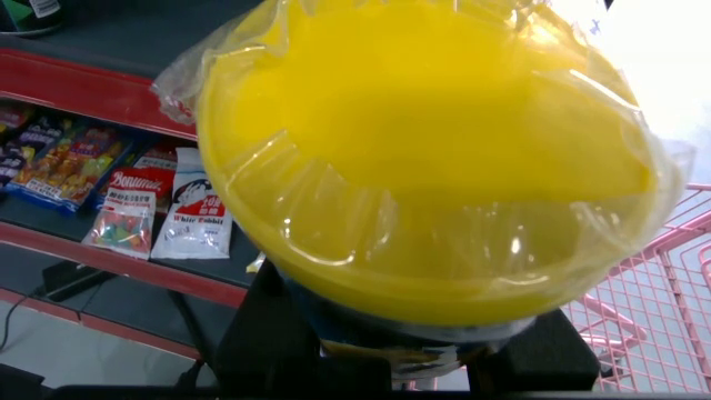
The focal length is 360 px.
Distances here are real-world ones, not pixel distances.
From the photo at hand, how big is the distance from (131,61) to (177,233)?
0.421m

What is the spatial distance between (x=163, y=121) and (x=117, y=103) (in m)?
0.041

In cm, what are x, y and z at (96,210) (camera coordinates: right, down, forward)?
(-48.0, 1.8, 68.3)

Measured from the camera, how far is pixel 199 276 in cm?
62.9

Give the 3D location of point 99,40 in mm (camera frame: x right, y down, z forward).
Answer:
(-208, -133, 299)

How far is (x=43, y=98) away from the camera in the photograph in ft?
0.980

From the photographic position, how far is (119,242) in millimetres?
648

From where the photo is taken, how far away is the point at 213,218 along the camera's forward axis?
65.0 cm

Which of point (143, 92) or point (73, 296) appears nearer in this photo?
point (143, 92)

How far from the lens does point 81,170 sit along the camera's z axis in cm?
70.7

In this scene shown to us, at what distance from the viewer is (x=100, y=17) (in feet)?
1.063

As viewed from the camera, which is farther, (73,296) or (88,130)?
(73,296)

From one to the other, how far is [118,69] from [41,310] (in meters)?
1.054

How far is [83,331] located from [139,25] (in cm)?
103.5

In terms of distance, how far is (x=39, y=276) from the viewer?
1.002m

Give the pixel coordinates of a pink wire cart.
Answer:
[656, 322]

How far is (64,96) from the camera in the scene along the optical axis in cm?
29.3

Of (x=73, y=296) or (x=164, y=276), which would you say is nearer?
(x=164, y=276)
